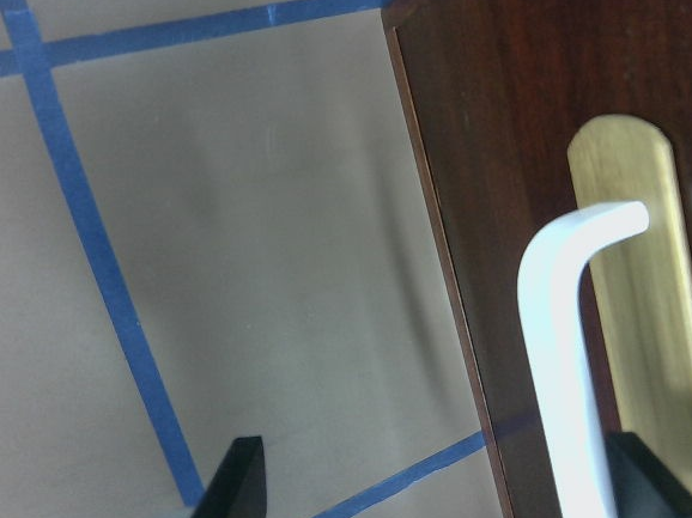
To center on the white handle, the arm must translate right.
The gripper's vertical error to the white handle, expressed in its own frame, is 59 mm up.
The white handle appears at a camera distance of 132 mm.
